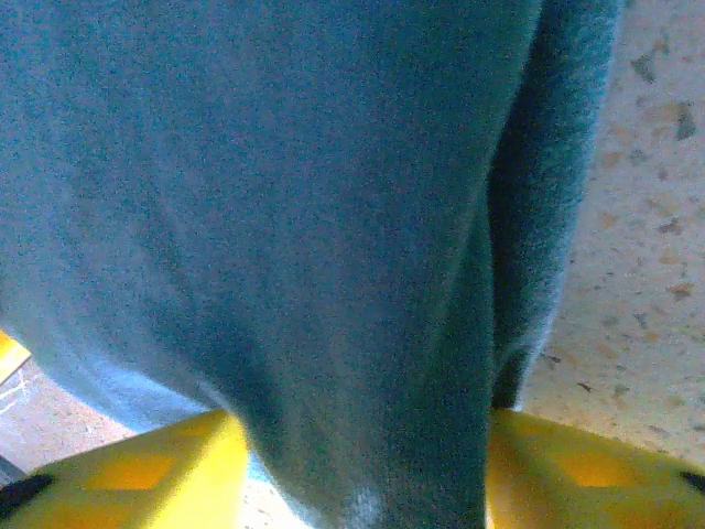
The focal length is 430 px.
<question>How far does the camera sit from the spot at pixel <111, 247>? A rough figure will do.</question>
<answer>11 centimetres</answer>
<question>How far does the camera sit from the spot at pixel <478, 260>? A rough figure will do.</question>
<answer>7 centimetres</answer>
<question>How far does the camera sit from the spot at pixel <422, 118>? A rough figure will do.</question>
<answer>6 centimetres</answer>
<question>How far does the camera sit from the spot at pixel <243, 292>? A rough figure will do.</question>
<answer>10 centimetres</answer>
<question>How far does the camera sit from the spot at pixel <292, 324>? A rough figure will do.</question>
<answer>9 centimetres</answer>
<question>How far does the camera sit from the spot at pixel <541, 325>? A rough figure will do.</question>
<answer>7 centimetres</answer>
